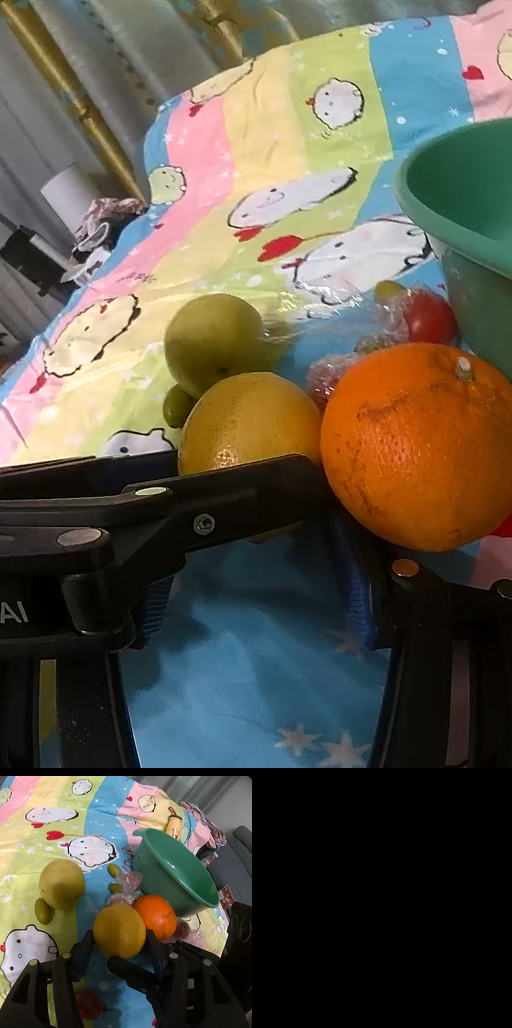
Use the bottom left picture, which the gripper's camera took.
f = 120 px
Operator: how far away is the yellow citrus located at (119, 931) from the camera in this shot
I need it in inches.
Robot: About 3.7 in.
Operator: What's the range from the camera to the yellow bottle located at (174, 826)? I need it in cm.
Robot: About 43.1 cm.
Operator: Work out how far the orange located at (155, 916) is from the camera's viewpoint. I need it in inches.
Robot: About 5.0 in.
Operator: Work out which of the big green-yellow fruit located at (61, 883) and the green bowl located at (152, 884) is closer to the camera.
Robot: The big green-yellow fruit.
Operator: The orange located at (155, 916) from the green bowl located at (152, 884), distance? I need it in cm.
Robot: About 6.2 cm.
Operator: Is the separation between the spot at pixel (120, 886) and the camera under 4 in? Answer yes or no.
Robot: No.
